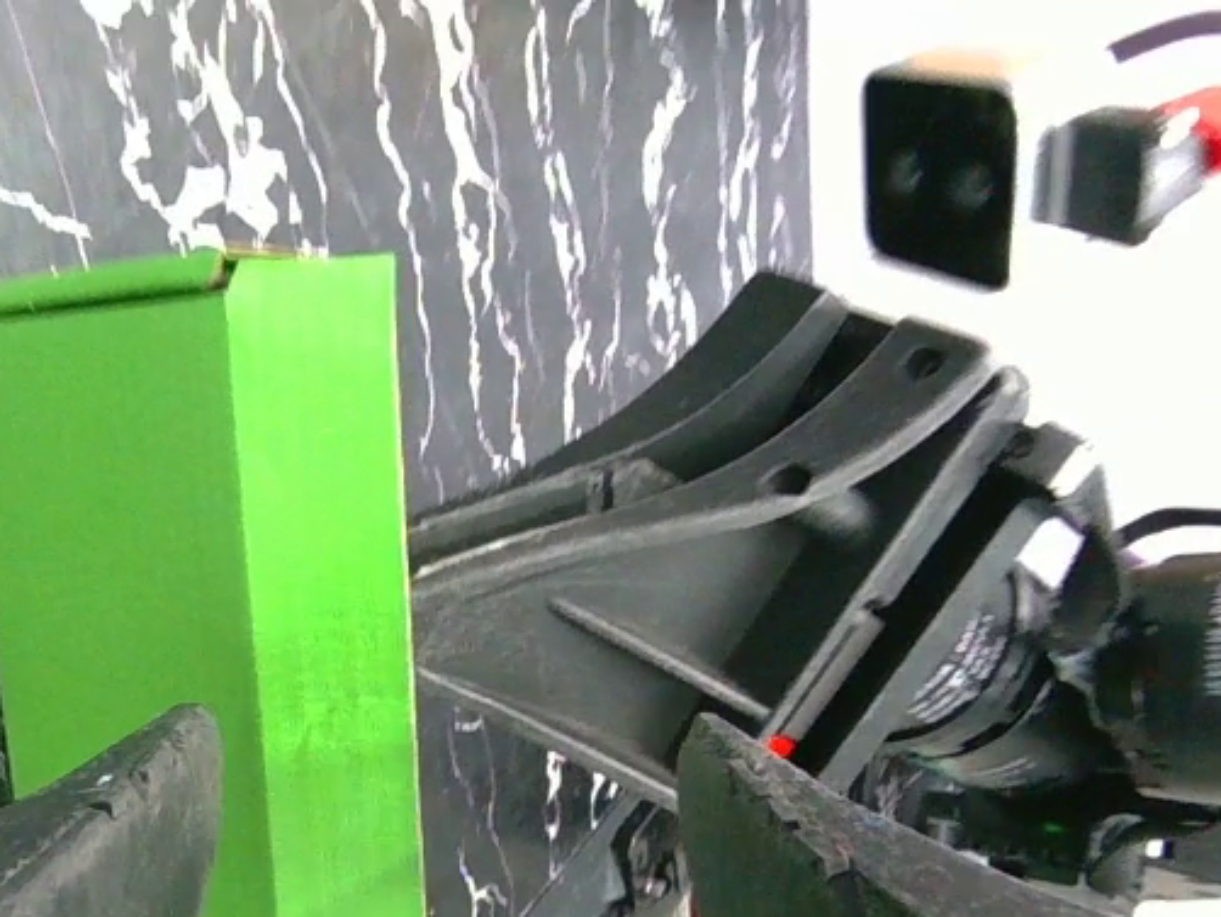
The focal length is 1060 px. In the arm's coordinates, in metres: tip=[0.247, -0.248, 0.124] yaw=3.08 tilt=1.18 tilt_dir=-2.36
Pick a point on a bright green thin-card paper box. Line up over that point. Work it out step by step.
Bright green thin-card paper box: at (181, 383)
Spot straight below the gripper: (321, 700)
Gap right in the picture ~ -0.011 m
Gap up in the picture ~ 0.047 m
Picture right, in the arm's axes = (cos(yaw), sin(yaw)) = (cos(3.08), sin(3.08)) = (-0.998, 0.062)
Picture up, in the arm's axes = (-sin(yaw), cos(yaw)) = (-0.062, -0.998)
Move = gap right * picture right + gap up * picture up = -0.011 * (-0.998, 0.062) + 0.047 * (-0.062, -0.998) = (0.008, -0.048) m
New position = tip + move = (0.247, -0.248) + (0.008, -0.048) = (0.255, -0.296) m
Length of the move = sqrt(0.008**2 + (-0.048)**2) = 0.049 m
Lined up before the move (within 0.02 m)? 0.049 >= 0.02, so no
